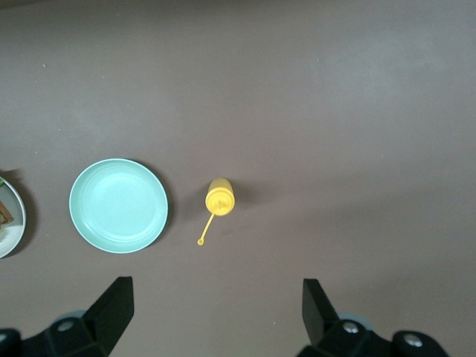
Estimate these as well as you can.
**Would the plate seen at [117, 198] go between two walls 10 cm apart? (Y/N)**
N

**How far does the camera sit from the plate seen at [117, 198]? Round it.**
approximately 60 cm

